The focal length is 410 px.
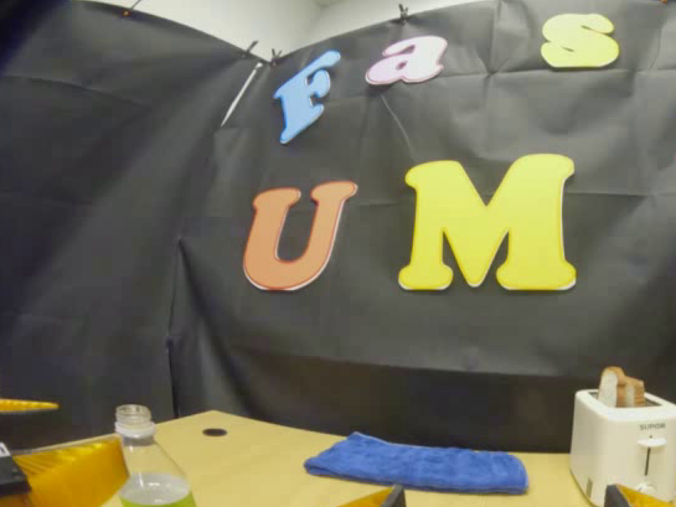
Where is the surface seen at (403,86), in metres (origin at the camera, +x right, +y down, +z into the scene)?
(0.121, -0.491, 0.938)

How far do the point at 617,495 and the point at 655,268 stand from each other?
1.944 feet

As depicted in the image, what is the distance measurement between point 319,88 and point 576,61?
2.342 ft

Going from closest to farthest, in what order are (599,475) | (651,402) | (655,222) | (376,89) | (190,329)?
(599,475)
(651,402)
(655,222)
(376,89)
(190,329)

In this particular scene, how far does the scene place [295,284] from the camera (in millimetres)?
902

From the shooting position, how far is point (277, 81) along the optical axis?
126.1 cm

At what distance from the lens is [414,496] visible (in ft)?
1.49

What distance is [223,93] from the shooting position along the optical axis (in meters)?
1.29

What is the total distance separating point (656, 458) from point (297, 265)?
81.2 centimetres

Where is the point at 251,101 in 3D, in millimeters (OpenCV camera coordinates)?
(-363, -598, 1286)

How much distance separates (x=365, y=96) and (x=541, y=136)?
499 millimetres

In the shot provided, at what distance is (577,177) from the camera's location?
63.2 cm

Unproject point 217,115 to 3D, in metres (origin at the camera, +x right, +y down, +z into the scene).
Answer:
(-0.475, -0.540, 1.272)

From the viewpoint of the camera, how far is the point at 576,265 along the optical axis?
591 millimetres

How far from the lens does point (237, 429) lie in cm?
78.0

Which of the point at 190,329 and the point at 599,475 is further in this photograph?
the point at 190,329

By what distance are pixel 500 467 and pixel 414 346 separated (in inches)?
11.82

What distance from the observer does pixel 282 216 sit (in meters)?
1.00

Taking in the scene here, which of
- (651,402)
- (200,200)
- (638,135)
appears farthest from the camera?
(200,200)

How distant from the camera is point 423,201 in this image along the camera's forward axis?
79.7 centimetres

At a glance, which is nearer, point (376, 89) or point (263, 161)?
point (376, 89)

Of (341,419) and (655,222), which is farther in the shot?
(341,419)

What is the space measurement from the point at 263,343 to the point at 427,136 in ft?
2.11
